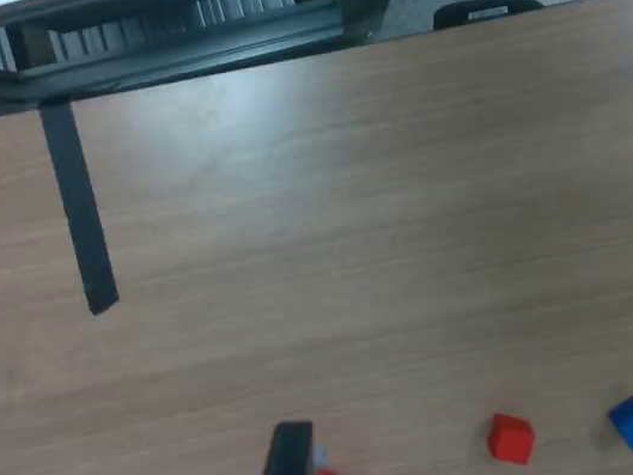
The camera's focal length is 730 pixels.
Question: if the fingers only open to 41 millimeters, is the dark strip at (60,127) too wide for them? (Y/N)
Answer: N

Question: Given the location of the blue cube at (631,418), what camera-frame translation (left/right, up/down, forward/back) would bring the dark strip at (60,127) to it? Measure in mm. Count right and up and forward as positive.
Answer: (418, -214, 9)

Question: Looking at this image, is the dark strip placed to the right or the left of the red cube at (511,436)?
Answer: left

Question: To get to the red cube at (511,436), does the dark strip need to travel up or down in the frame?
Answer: down

